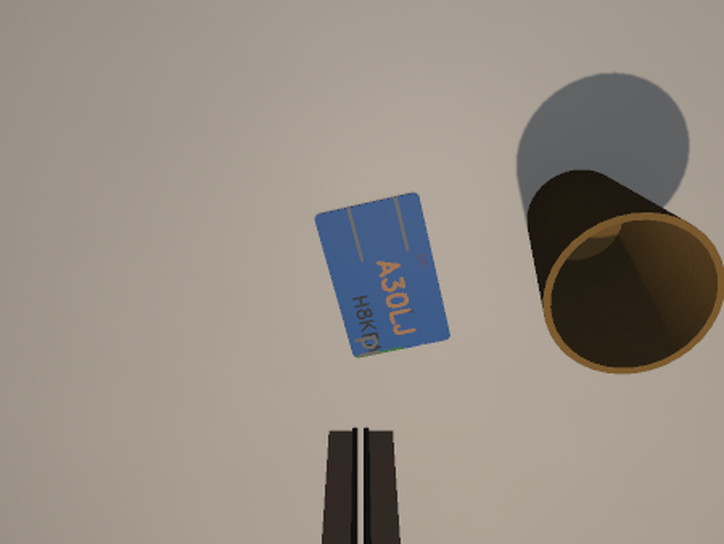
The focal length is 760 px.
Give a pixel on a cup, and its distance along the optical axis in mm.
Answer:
(620, 274), 366 mm

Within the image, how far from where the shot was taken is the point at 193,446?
44.4cm

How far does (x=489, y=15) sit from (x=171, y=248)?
7.65 inches

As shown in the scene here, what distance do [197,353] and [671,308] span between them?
9.53 inches

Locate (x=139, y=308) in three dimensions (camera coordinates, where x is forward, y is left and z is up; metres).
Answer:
(0.406, 0.119, -0.019)

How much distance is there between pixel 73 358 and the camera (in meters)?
0.42

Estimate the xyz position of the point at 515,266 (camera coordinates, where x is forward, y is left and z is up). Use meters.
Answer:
(0.395, -0.080, 0.003)

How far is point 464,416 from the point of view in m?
0.43

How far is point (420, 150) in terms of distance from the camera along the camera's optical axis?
369mm

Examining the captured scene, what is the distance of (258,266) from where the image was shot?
396 millimetres

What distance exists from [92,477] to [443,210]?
26.1 centimetres

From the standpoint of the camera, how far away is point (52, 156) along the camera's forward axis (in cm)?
37.2

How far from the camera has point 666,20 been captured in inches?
13.49

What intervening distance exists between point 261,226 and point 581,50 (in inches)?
6.92

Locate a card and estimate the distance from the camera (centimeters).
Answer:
(383,274), 39.6 centimeters

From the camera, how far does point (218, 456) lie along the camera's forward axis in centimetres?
44.7
